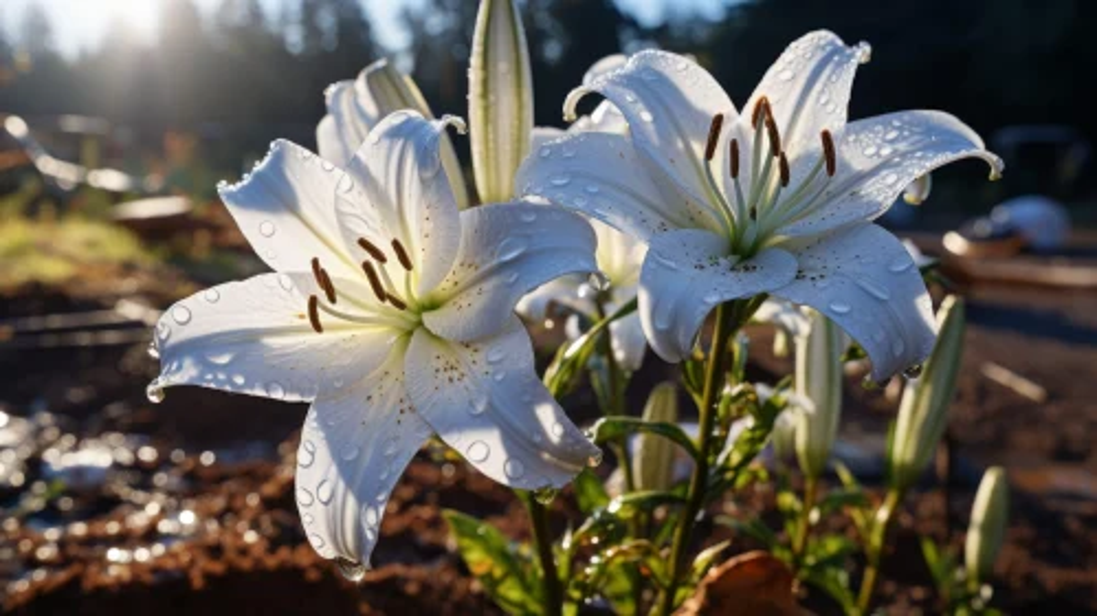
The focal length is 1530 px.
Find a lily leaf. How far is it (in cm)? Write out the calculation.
Pixel: (643, 427)
Opposite edges: (594, 425), (691, 441)
Span in pixels = sqrt((691 - 594)**2 + (441 - 425)**2) = 98 px
Actual span ~ 3.8 cm
Depth = focal length * actual span / span in pixels = 1530 * 3.8 / 98 = 59.3 cm
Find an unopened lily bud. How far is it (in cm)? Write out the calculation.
Pixel: (928, 401)
Opposite edges: (898, 489), (961, 300)
Span in pixels = sqrt((961 - 898)**2 + (489 - 300)**2) = 199 px
Actual span ~ 9.6 cm
Depth = focal length * actual span / span in pixels = 1530 * 9.6 / 199 = 73.8 cm
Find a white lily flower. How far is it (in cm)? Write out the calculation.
Pixel: (759, 194)
Opposite edges: (544, 146), (996, 172)
Span in pixels = sqrt((996 - 544)**2 + (172 - 146)**2) = 453 px
Actual span ~ 16.6 cm
Depth = focal length * actual span / span in pixels = 1530 * 16.6 / 453 = 56.1 cm
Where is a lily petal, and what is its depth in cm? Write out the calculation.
Pixel: (267, 339)
Opposite edges: (157, 337), (390, 344)
Span in pixels = sqrt((390 - 157)**2 + (344 - 337)**2) = 233 px
Actual span ~ 8.6 cm
Depth = focal length * actual span / span in pixels = 1530 * 8.6 / 233 = 56.5 cm
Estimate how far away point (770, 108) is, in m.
0.578
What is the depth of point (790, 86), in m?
0.586
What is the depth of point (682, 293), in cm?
51.1
